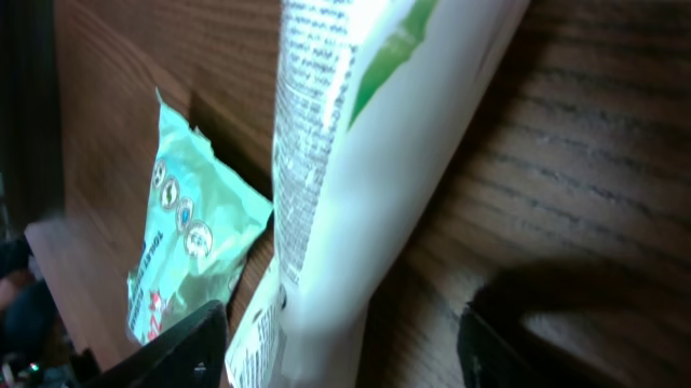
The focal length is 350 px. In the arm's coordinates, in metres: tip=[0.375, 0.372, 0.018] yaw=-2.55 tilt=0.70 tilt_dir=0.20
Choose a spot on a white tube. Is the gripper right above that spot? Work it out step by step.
White tube: pixel (387, 60)
Spot straight below the gripper: (341, 320)
Gap right in the image ≈ 0.022 m
Gap up in the image ≈ 0.062 m
Image right, in the arm's axes = (cos(yaw), sin(yaw)) = (cos(-2.55), sin(-2.55)) = (-0.830, -0.558)
Image up, in the arm's axes = (-sin(yaw), cos(yaw)) = (0.558, -0.830)
Move = gap right × image right + gap up × image up = 0.022 × (-0.830, -0.558) + 0.062 × (0.558, -0.830) = (0.016, -0.064) m
Goal = tip + move = (0.375, 0.372) + (0.016, -0.064) = (0.391, 0.308) m
Distance to move = √(0.016² + (-0.064)²) = 0.066 m
Lined up (within 0.02 m)? 0.066 ≥ 0.02, so no
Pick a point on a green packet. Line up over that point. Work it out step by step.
Green packet: pixel (207, 211)
Spot straight below the gripper: (341, 320)
Gap right in the image ≈ -0.066 m
Gap up in the image ≈ 0.019 m
Image right, in the arm's axes = (cos(yaw), sin(yaw)) = (cos(-2.55), sin(-2.55)) = (-0.830, -0.558)
Image up, in the arm's axes = (-sin(yaw), cos(yaw)) = (0.558, -0.830)
Move = gap right × image right + gap up × image up = -0.066 × (-0.830, -0.558) + 0.019 × (0.558, -0.830) = (0.065, 0.021) m
Goal = tip + move = (0.375, 0.372) + (0.065, 0.021) = (0.440, 0.393) m
Distance to move = √(0.065² + 0.021²) = 0.068 m
Lined up to begin with (within 0.02 m)? 0.068 ≥ 0.02, so no
